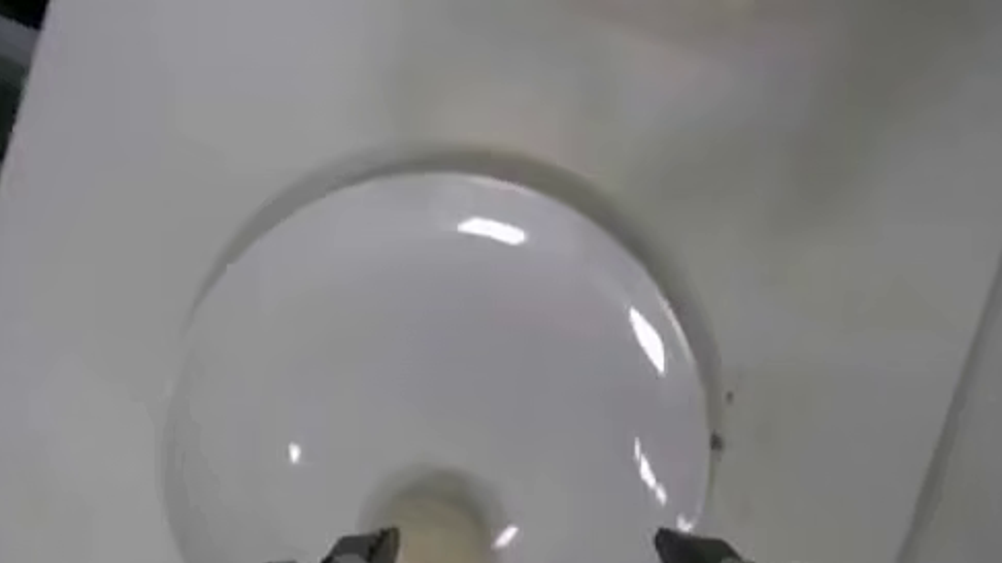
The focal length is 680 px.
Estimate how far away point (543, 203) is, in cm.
38.6
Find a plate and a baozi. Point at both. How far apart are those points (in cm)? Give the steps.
Plate: at (452, 333), depth ≈ 40.2 cm
Baozi: at (433, 543), depth ≈ 39.5 cm
Difference across the image ≈ 12.4 cm
Depth difference = 40.2 − 39.5 = 0.7 cm
Total distance = √(difference across the image² + depth difference²) = √(12.4² + 0.7²) = 12.4 cm
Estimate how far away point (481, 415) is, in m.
0.409
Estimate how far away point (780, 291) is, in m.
0.429
